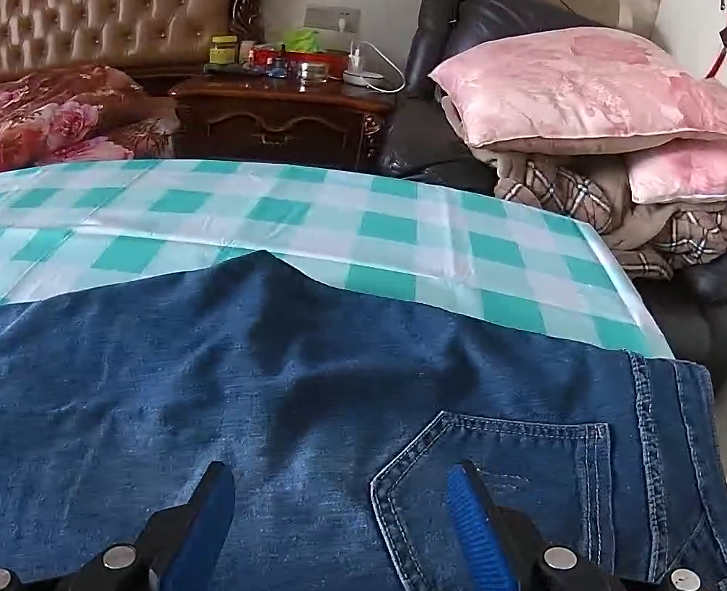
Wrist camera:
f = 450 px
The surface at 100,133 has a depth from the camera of 0.964 metres.
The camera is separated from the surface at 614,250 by 0.731 metres.
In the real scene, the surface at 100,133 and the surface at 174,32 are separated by 0.501 metres, point to point.
